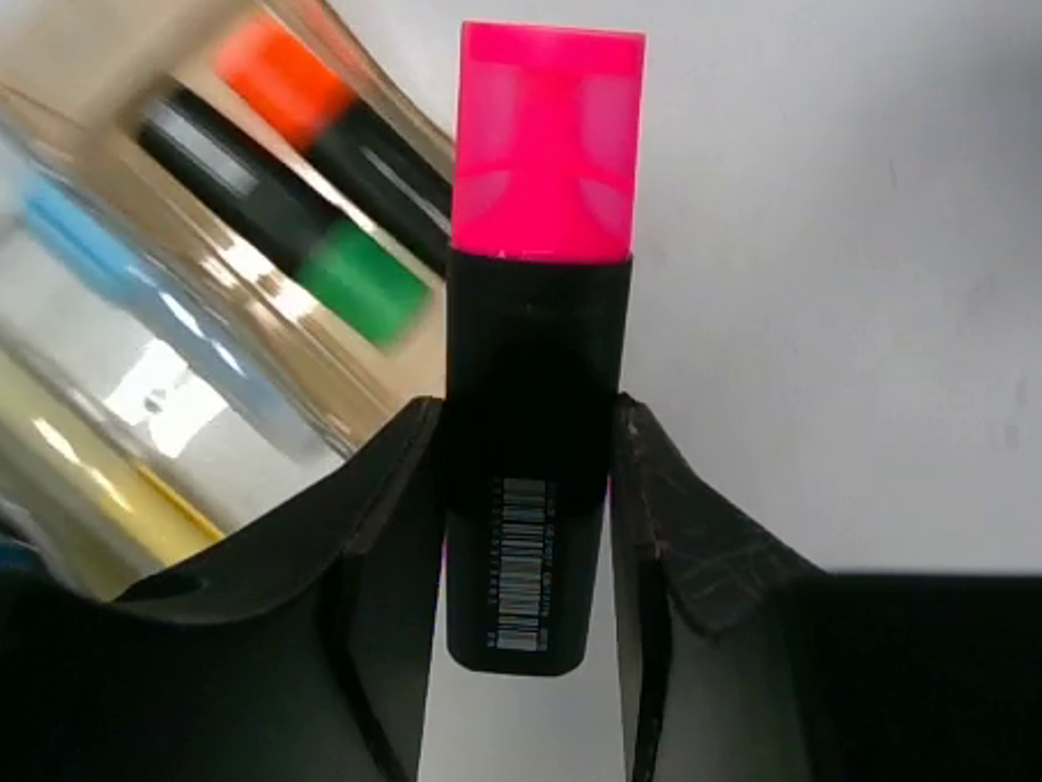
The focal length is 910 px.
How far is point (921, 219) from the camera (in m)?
0.33
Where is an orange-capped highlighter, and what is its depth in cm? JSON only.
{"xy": [265, 63], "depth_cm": 28.8}
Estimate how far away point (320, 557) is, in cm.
8.2
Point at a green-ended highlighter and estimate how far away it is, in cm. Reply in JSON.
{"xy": [244, 185], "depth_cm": 28.7}
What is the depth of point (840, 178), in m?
0.32
